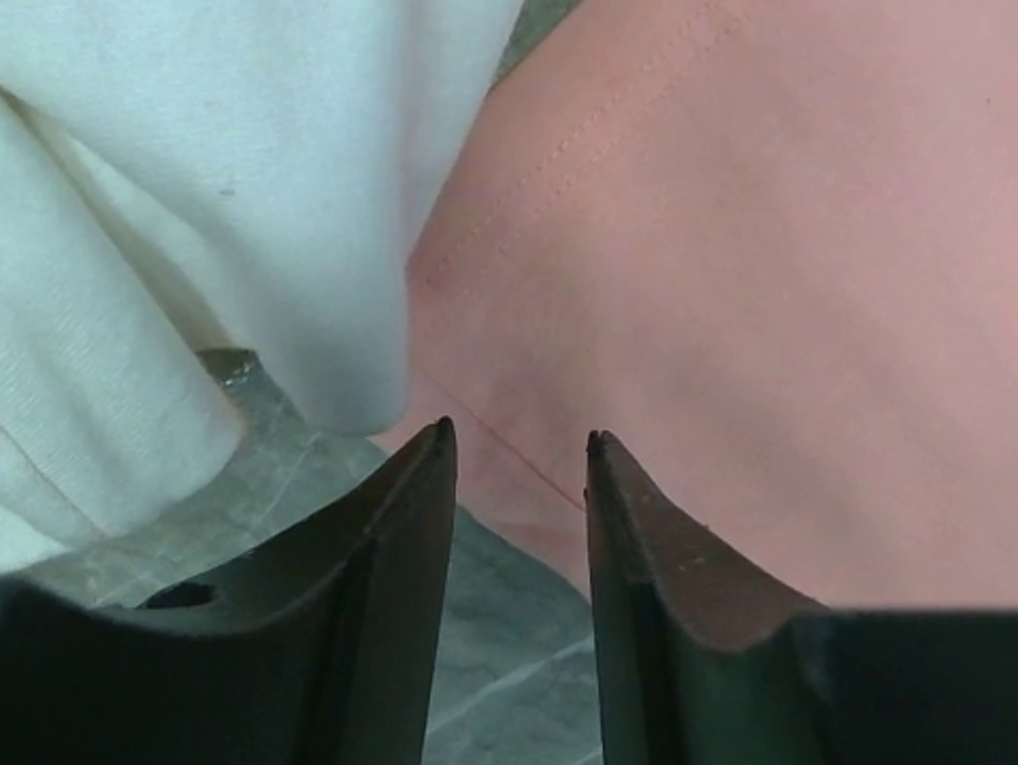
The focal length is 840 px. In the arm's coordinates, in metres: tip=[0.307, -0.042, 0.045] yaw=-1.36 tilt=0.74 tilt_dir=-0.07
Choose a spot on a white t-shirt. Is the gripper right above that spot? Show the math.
White t-shirt: at (133, 111)
Spot straight below the gripper: (487, 399)
Gap right in the image ≈ -0.048 m
Gap up in the image ≈ 0.052 m
Image right, in the arm's axes = (cos(yaw), sin(yaw)) = (cos(-1.36), sin(-1.36)) = (0.209, -0.978)
Image up, in the arm's axes = (-sin(yaw), cos(yaw)) = (0.978, 0.209)
Move = gap right × image right + gap up × image up = -0.048 × (0.209, -0.978) + 0.052 × (0.978, 0.209) = (0.041, 0.058) m
Target = tip + move = (0.307, -0.042) + (0.041, 0.058) = (0.348, 0.016) m
Distance to move = √(0.041² + 0.058²) = 0.071 m
Lined up (within 0.02 m)? 0.071 ≥ 0.02, so no
